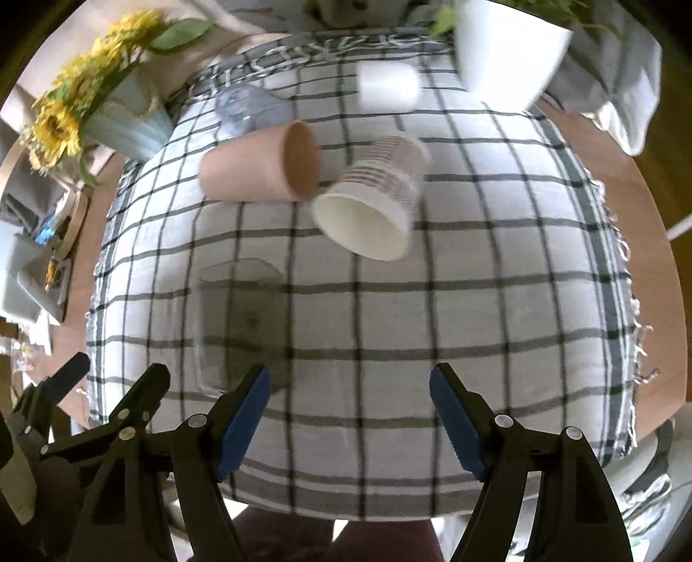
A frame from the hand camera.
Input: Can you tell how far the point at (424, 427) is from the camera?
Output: That's 17.8 cm.
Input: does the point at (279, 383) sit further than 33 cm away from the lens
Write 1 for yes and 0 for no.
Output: 0
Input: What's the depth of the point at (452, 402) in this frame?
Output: Somewhere near 8.3 cm.
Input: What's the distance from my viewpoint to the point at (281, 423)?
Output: It's roughly 19.5 cm from the lens.
